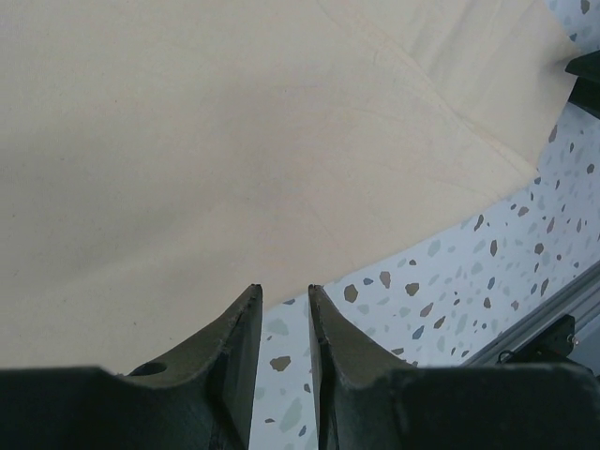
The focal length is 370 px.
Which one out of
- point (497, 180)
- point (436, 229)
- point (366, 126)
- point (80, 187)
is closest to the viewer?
point (80, 187)

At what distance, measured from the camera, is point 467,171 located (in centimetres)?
37.0

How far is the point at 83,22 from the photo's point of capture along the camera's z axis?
0.190m

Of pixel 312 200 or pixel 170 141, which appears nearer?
pixel 170 141

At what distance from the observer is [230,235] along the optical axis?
10.00 inches

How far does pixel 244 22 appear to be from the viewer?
9.01 inches

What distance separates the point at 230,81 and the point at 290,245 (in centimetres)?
12.4

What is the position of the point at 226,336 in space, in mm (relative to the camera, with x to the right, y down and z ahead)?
(-20, 27, 92)

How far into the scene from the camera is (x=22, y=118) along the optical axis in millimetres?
188

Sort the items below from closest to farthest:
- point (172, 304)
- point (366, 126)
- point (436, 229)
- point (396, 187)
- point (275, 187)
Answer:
point (172, 304) → point (275, 187) → point (366, 126) → point (396, 187) → point (436, 229)

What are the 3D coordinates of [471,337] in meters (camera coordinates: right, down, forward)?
(0.201, 0.133, 0.443)

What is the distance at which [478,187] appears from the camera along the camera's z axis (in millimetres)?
384

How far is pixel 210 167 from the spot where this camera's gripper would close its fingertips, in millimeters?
125

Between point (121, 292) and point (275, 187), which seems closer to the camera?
point (121, 292)

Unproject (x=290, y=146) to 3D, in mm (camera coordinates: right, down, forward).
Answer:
(-12, -59, 264)

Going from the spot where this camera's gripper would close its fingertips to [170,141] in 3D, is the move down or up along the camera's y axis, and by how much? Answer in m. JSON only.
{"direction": "up", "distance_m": 0.078}

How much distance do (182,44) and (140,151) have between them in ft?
0.224

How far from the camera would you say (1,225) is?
7.65 inches

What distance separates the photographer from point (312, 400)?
34.0 cm

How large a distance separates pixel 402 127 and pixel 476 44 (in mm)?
115

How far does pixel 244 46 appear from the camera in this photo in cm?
23.2

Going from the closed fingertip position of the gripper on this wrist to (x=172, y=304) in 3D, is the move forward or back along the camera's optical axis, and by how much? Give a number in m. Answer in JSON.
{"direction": "forward", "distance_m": 0.087}

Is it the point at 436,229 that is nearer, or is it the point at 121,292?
the point at 121,292

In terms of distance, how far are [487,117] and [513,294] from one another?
23.8cm

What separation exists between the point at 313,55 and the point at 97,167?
6.28 inches

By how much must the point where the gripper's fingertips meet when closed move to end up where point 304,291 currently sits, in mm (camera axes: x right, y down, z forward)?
(7, 28, 155)

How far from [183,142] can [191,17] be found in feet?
0.240
